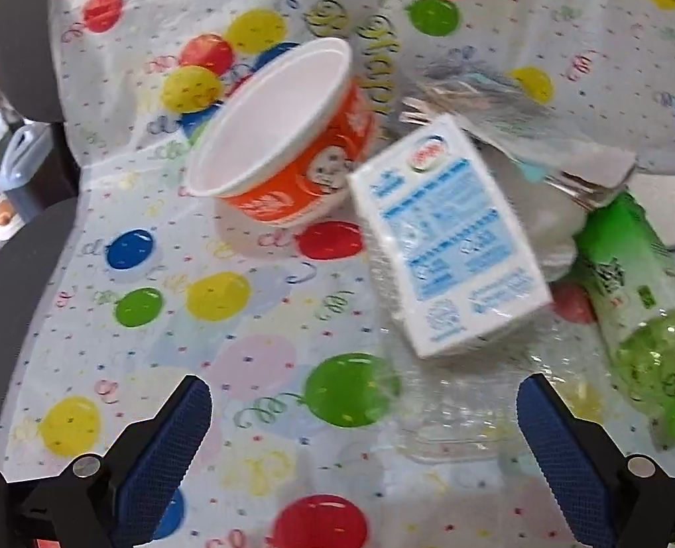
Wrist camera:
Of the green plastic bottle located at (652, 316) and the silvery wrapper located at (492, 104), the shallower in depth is the green plastic bottle.
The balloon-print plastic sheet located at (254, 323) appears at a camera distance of 10 inches.
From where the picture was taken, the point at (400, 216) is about 8 inches away.
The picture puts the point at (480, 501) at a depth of 7 inches.
